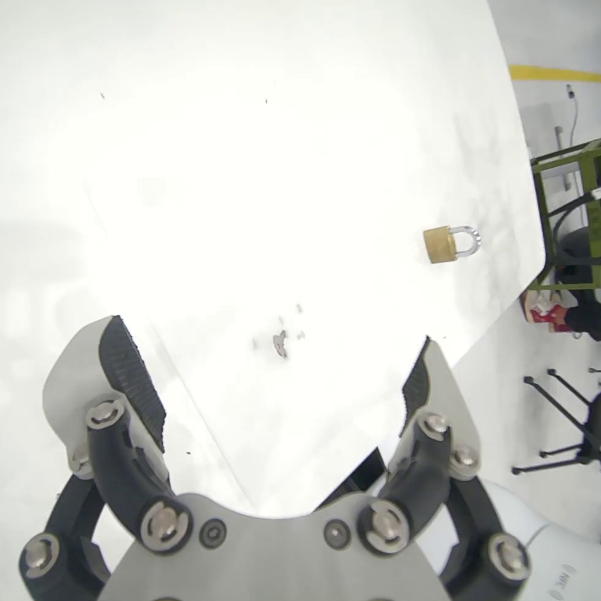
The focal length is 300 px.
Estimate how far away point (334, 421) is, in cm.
31.7
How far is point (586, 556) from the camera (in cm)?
25.9
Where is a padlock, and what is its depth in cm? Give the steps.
Location: (439, 242)
Endpoints: (449, 226), (457, 259)
Span in pixels = √((457 − 449)² + (259 − 226)²) = 34 px
True span ≈ 4.2 cm
Distance from the camera = focal length × true span / span in pixels = 300 × 4.2 / 34 = 37.1 cm
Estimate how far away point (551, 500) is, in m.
2.451
